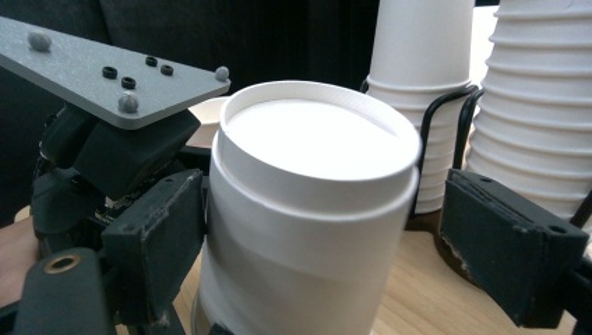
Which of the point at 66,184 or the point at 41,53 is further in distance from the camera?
the point at 66,184

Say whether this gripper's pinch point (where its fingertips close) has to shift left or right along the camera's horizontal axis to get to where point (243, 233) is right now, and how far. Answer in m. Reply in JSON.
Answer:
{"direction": "left", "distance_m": 0.021}

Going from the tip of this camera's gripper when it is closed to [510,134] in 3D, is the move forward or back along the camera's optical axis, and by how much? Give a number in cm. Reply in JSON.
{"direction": "forward", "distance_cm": 7.3}

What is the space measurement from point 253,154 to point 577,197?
0.686 ft

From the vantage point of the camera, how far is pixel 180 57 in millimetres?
1117

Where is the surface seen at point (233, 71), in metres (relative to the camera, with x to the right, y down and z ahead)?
(-0.254, -0.394, 1.256)

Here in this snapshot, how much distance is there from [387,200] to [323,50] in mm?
1485

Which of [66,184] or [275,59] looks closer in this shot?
[66,184]

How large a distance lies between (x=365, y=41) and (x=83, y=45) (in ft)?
4.83

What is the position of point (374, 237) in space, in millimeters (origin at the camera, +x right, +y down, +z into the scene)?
(19, 17, 71)

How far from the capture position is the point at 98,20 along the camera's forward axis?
934 millimetres

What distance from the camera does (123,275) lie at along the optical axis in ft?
0.22

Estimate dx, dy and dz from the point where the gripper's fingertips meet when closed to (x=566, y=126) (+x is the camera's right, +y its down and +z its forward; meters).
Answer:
(0.137, -0.029, 0.050)

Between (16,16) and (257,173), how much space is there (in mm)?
1137

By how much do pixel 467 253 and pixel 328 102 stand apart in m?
0.06

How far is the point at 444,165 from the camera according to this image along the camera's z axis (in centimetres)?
26.7

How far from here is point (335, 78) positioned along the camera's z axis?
153.3 centimetres

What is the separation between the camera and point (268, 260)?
0.07 m

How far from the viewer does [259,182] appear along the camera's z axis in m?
0.06

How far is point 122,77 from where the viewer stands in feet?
0.27

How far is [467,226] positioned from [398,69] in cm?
17.7

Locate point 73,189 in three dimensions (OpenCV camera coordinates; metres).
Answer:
(-0.075, 0.007, 0.102)

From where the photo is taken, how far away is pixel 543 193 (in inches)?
7.17

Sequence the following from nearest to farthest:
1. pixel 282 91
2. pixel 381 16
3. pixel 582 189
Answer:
pixel 282 91
pixel 582 189
pixel 381 16

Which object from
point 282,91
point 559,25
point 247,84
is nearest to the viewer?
point 282,91

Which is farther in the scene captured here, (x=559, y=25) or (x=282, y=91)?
(x=559, y=25)

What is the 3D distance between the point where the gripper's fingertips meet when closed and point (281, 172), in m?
0.05
